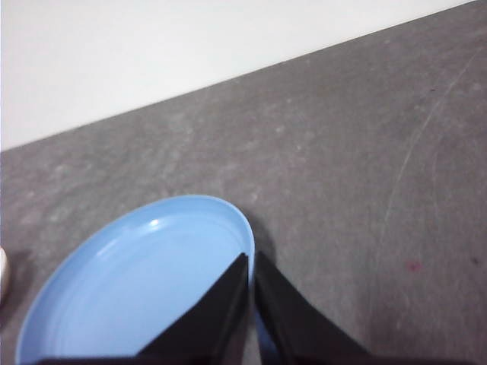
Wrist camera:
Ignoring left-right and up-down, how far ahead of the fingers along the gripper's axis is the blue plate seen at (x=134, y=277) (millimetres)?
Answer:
154 mm.
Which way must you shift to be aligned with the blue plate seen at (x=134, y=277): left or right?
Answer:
Left.
